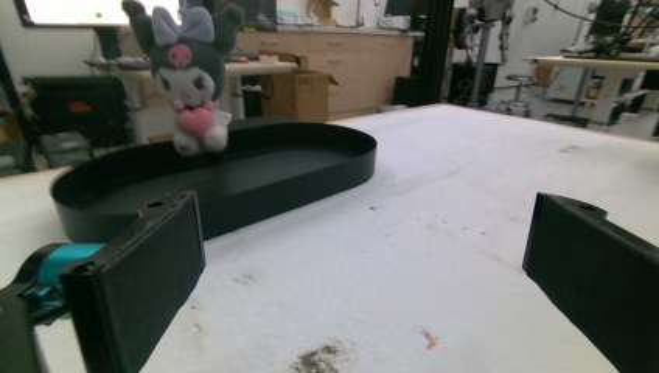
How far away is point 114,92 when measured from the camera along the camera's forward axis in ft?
7.629

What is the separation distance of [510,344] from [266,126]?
33.6 cm

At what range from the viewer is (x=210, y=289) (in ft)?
0.634

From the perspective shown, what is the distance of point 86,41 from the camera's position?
237.2 centimetres

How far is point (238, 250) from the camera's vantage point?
0.228 m

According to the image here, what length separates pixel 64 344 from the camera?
0.156 meters

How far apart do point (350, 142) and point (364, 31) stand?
2818 mm

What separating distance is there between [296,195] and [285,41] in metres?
2.522

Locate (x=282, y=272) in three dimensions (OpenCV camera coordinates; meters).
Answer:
(-0.030, 0.053, 0.209)

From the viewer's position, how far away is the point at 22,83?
2069 mm

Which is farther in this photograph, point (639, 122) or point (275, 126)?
point (639, 122)

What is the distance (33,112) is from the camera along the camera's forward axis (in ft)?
7.019

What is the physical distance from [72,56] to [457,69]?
338.4cm

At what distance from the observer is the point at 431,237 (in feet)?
0.821

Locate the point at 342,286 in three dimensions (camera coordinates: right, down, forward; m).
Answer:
(0.008, 0.059, 0.199)

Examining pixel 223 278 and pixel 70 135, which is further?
pixel 70 135

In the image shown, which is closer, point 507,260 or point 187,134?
point 507,260
